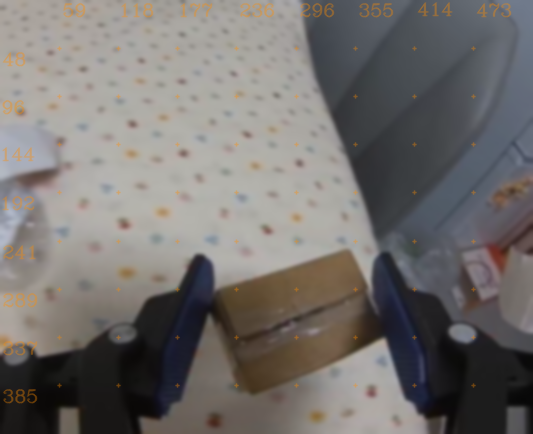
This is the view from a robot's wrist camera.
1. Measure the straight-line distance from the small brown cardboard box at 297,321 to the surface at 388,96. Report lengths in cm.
About 54.2 cm
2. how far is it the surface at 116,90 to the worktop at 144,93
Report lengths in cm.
About 2.4 cm
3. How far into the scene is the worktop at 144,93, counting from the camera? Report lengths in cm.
About 28.2 cm
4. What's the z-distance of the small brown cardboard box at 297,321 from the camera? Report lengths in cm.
About 10.7 cm
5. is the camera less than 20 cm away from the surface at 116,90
No
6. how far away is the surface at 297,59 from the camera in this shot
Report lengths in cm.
About 39.9 cm
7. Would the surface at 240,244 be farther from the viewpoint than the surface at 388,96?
No
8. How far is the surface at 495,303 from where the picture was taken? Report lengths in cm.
About 127.8 cm
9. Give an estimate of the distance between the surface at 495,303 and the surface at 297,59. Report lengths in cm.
About 135.2 cm
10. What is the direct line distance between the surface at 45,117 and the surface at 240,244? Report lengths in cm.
About 16.8 cm
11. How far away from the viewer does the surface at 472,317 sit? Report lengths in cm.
About 120.3 cm
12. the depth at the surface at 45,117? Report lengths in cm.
About 23.3 cm
